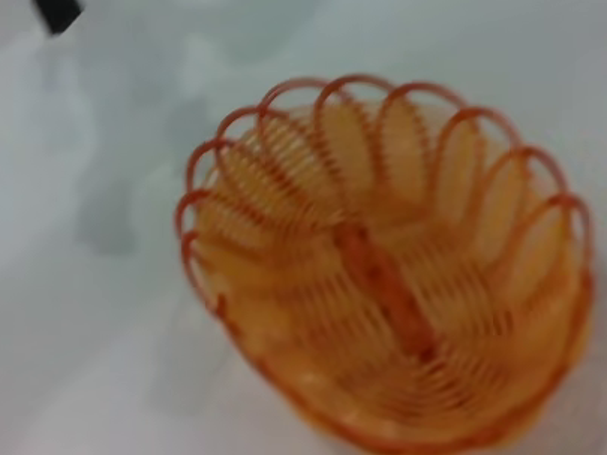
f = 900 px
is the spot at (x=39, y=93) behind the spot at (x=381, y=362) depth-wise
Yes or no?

yes

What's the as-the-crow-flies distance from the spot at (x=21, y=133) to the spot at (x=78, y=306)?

14.0 cm

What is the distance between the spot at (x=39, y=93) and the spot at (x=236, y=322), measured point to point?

25.9 cm

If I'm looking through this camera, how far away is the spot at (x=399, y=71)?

48.2 cm

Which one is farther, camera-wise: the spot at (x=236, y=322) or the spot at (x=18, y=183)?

the spot at (x=18, y=183)

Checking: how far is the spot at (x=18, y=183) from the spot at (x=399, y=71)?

20.7 cm

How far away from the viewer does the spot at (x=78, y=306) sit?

40.3 cm

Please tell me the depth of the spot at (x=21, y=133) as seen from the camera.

49.9 cm

